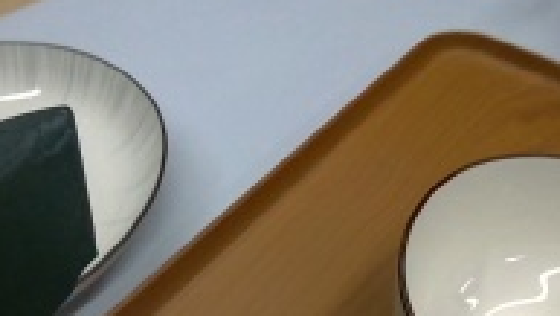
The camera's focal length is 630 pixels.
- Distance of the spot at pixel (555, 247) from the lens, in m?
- Maybe 0.231 meters.
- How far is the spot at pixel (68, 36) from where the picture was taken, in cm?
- About 40.4 centimeters from the camera.
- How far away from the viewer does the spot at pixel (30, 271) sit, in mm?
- Somewhere near 73 millimeters.
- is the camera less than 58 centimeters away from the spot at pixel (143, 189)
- yes
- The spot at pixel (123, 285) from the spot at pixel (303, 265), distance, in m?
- Roughly 0.074 meters in a straight line.
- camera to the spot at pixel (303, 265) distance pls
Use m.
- Depth: 0.271 meters.
